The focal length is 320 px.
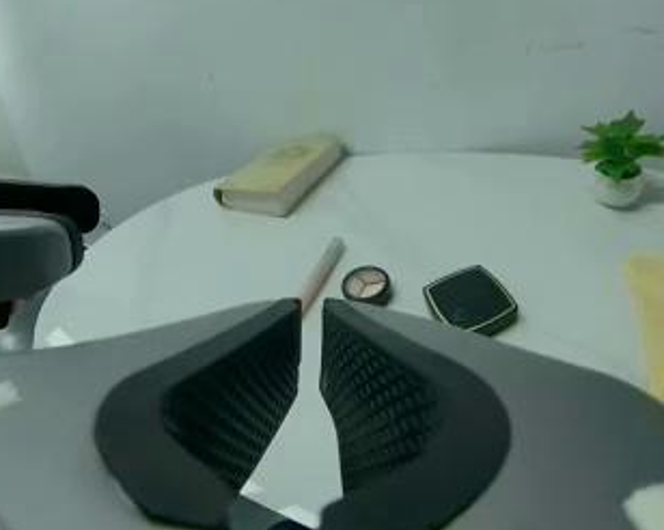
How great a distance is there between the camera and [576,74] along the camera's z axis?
1.192ft

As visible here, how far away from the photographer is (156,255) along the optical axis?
50.2 cm

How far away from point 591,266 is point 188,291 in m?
0.46

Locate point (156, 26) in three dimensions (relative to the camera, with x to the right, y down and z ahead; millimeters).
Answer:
(-465, -580, 613)

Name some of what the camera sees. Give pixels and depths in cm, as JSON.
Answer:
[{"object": "pink stick", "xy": [324, 270], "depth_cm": 39.6}, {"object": "small round compact", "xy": [367, 287], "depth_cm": 33.6}, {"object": "black square compact", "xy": [466, 300], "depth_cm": 28.7}]

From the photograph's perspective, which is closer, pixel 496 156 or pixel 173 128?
pixel 496 156

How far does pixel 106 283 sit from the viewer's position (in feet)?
1.54

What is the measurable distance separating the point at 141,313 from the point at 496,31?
2.110 ft

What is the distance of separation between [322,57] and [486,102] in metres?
0.31

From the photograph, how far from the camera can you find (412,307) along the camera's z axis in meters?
0.33

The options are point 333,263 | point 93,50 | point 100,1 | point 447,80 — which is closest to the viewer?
point 333,263

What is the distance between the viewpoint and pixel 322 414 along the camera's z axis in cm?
26.7

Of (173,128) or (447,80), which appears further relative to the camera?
(173,128)

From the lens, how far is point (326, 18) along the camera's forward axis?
45.4 cm

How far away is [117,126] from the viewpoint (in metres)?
0.97

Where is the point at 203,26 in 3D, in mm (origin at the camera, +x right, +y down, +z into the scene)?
(-296, -515, 561)

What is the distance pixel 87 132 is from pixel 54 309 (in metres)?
1.13

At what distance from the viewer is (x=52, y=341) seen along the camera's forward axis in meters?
0.39
